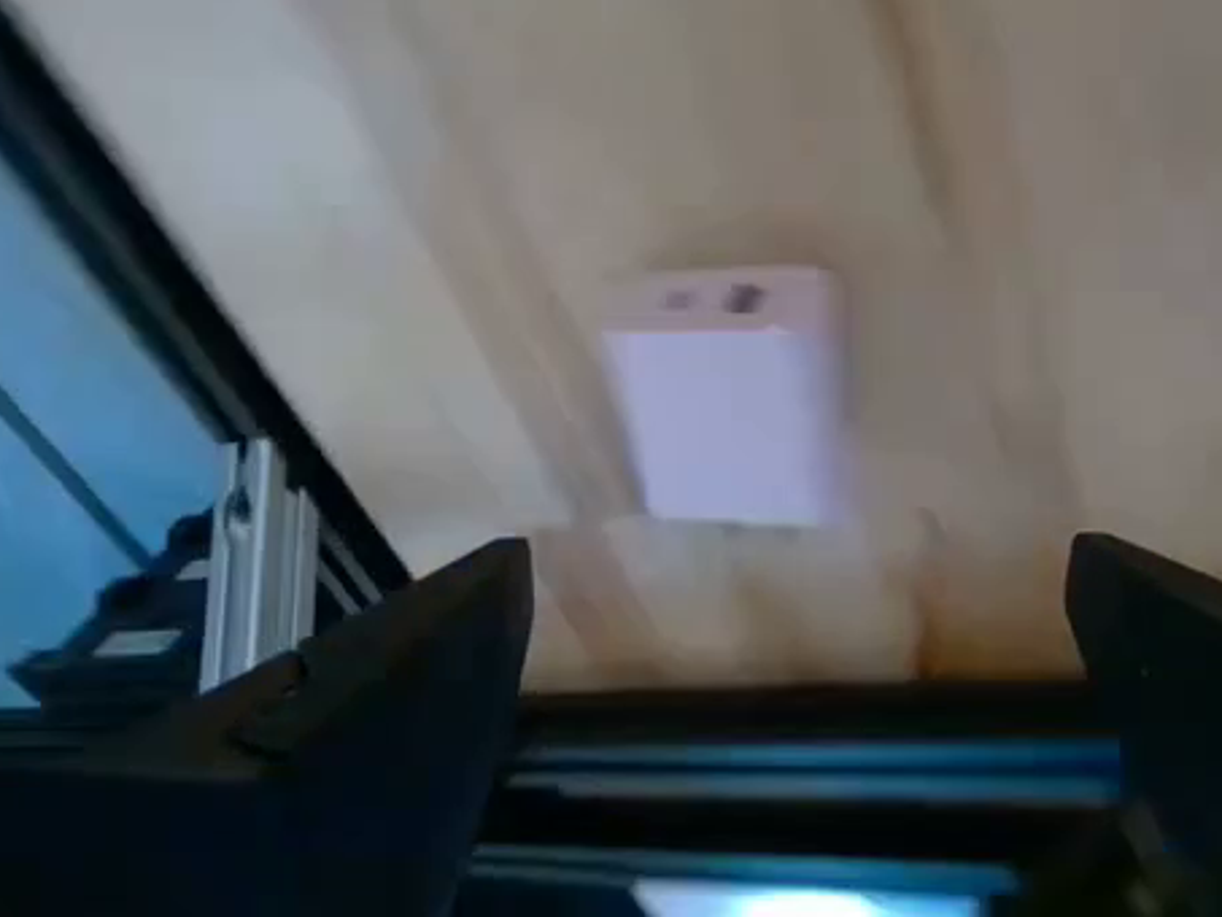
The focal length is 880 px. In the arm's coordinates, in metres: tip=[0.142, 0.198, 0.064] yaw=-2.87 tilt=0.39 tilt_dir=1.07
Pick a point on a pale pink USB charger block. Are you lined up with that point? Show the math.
Pale pink USB charger block: at (721, 335)
Spot straight below the gripper: (892, 290)
Error right in the picture ≈ -0.027 m
Error up in the picture ≈ -0.002 m
Picture right, in the arm's axes = (cos(yaw), sin(yaw)) = (cos(-2.87), sin(-2.87)) = (-0.963, -0.268)
Picture up, in the arm's axes = (-sin(yaw), cos(yaw)) = (0.268, -0.963)
Move = error right × picture right + error up × picture up = -0.027 × (-0.963, -0.268) + (-0.002) × (0.268, -0.963) = (0.025, 0.009) m
New position = tip + move = (0.142, 0.198) + (0.025, 0.009) = (0.167, 0.207) m
Distance to move = √(0.025² + 0.009²) = 0.027 m
Lined up (within 0.02 m)? 0.027 ≥ 0.02, so no
